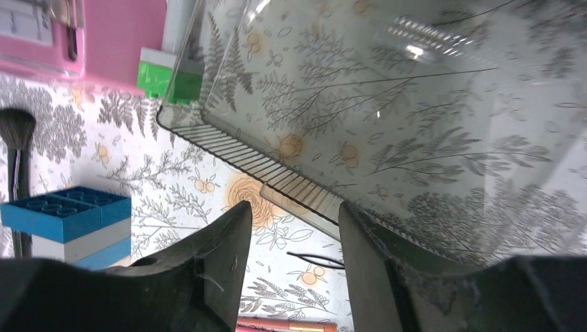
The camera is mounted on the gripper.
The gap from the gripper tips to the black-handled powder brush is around 304mm.
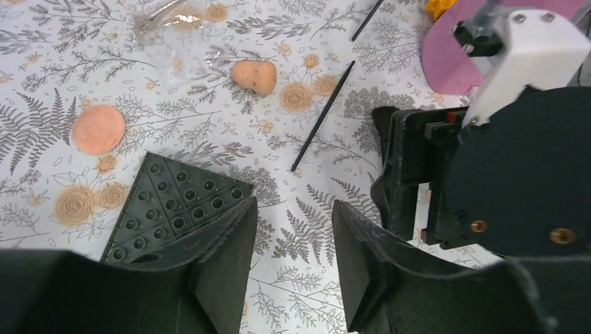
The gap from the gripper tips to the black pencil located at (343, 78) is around 267mm.
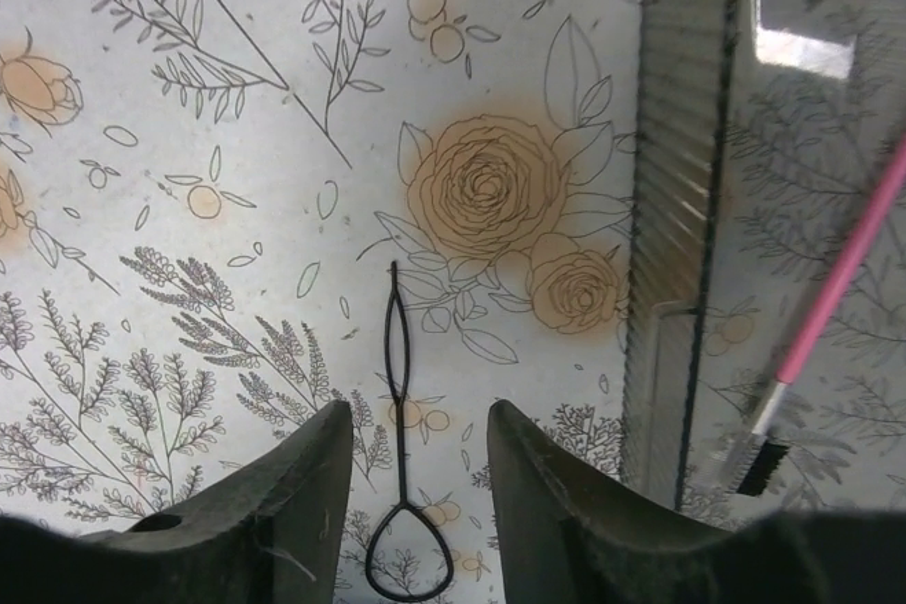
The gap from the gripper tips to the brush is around 122mm.
